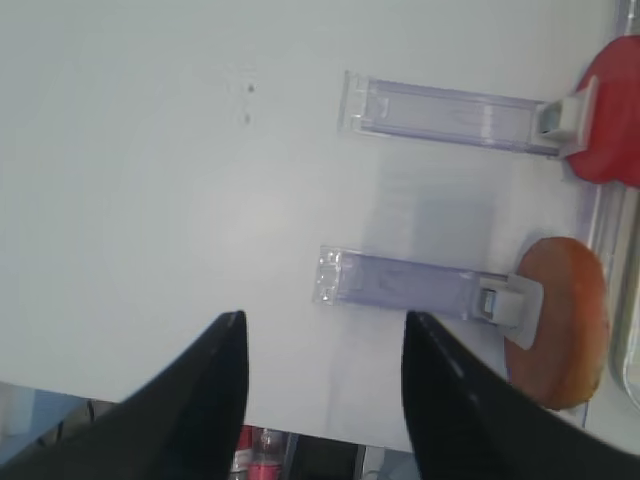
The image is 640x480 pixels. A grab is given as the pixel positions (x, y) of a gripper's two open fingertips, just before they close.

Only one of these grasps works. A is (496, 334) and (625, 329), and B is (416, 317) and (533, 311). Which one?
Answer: A

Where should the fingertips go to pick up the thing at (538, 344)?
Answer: [[520, 252], [602, 397]]

